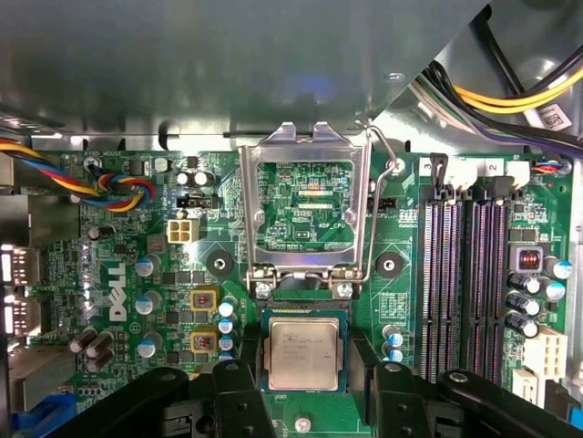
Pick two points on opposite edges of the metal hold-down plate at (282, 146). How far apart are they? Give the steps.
True size: about 4.8 cm
Opposite edges: (245, 206), (366, 199)
Size in pixels = sqrt((366 - 245)^2 + (206 - 199)^2) = 121 px
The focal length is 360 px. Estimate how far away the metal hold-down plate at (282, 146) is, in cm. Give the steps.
Depth = focal length * true size / size in pixels = 360 * 4.8 / 121 = 14.3 cm
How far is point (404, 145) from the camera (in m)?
0.165
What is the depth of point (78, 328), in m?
0.163
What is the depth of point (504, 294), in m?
0.155
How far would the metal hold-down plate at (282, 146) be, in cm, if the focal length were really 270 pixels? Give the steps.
Depth = focal length * true size / size in pixels = 270 * 4.8 / 121 = 10.7 cm
